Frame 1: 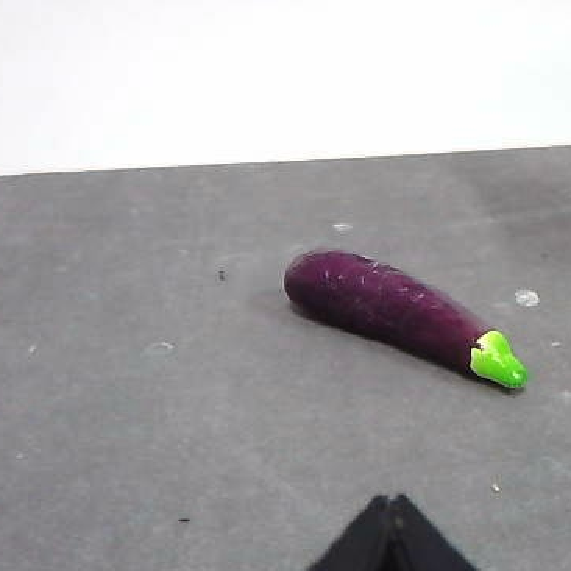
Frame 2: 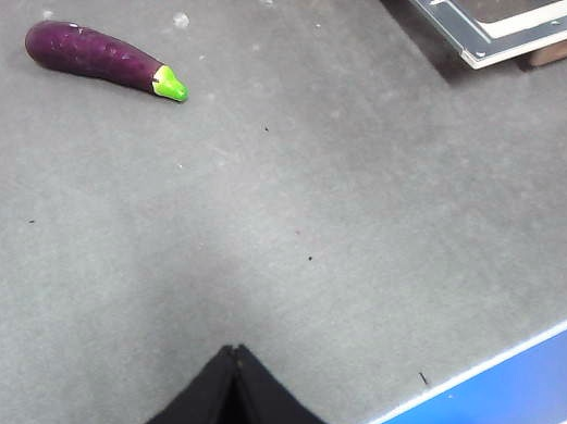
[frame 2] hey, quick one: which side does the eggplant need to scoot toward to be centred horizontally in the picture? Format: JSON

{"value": "right"}

